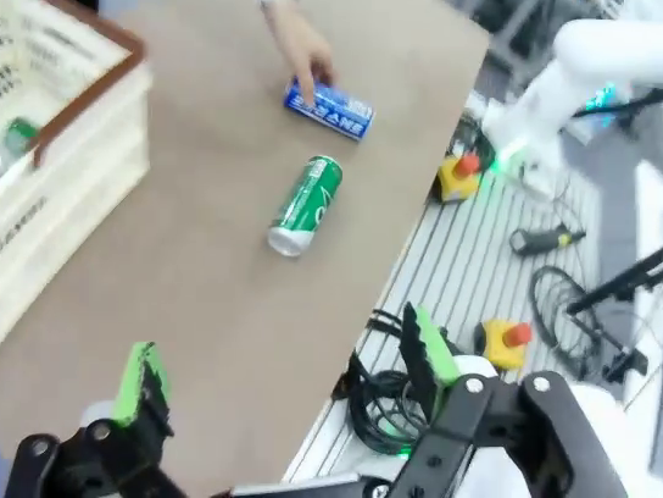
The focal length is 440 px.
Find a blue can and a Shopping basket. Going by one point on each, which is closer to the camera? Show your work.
Blue can: at (329, 111), depth ≈ 63.8 cm
Shopping basket: at (88, 145), depth ≈ 36.0 cm
Compare the depths: 36.0 < 63.8
Closer: Shopping basket
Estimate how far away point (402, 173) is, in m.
0.662
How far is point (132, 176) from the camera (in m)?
0.494
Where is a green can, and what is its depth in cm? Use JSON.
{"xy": [306, 206], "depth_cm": 53.3}
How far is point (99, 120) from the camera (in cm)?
35.4
